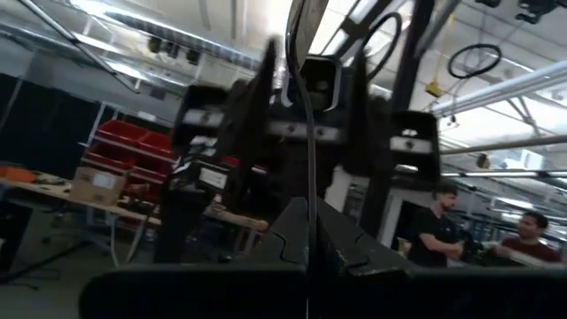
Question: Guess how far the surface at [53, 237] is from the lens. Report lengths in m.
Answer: The surface at [53, 237] sits about 3.355 metres away.

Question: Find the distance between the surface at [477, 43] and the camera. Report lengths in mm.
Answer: Looks like 2600 millimetres.

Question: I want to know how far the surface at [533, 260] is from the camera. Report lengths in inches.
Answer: I'd say 92.9 inches.

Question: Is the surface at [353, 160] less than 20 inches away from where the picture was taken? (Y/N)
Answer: Y

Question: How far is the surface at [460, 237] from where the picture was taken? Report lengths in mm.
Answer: I'd estimate 2871 millimetres.

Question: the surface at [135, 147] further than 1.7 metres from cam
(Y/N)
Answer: Y

